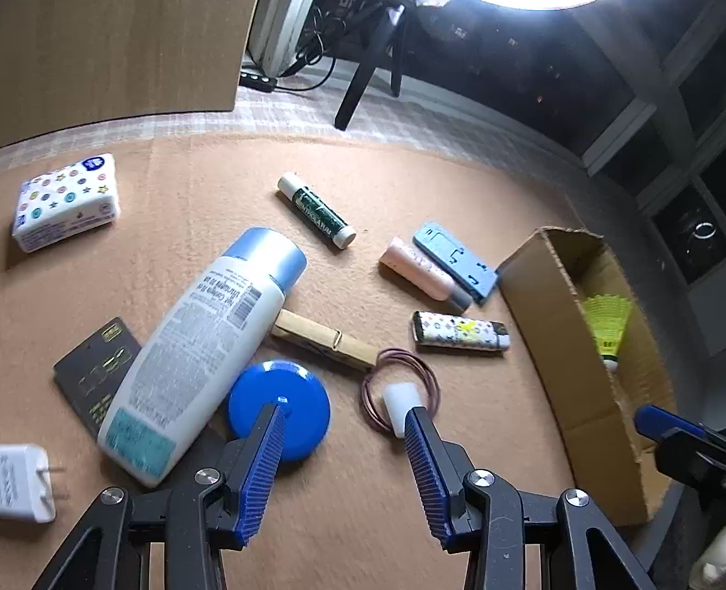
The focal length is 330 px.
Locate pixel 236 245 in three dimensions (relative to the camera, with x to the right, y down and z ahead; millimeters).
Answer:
(-66, -27, 168)

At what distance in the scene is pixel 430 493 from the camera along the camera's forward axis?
78 millimetres

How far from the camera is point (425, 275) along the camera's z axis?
0.731 ft

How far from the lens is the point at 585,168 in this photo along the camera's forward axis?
2.547 feet

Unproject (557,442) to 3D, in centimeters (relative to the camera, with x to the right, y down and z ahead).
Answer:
(15.8, 11.2, 21.5)

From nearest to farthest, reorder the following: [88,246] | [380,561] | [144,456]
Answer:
[144,456]
[380,561]
[88,246]

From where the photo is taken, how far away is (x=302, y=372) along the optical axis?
15.7 centimetres

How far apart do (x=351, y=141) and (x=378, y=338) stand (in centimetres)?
20.9

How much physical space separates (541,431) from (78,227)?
0.354 m

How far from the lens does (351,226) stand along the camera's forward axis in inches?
8.73

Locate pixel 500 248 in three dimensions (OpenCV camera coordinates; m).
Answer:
(0.137, -0.048, 0.311)

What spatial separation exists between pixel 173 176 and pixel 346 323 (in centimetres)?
16.6

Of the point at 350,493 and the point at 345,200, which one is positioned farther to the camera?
the point at 345,200

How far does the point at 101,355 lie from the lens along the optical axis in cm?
13.0

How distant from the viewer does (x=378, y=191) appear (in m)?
0.280

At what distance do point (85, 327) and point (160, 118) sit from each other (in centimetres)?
21.7

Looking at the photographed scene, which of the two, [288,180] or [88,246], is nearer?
[88,246]

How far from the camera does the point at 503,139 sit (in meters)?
0.539

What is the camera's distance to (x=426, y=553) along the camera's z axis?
0.140 meters

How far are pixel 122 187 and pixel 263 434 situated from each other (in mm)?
208

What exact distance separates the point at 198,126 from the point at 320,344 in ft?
0.766

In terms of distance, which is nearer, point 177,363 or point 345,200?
point 177,363

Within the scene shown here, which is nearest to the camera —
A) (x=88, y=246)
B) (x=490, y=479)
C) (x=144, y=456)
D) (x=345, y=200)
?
(x=490, y=479)
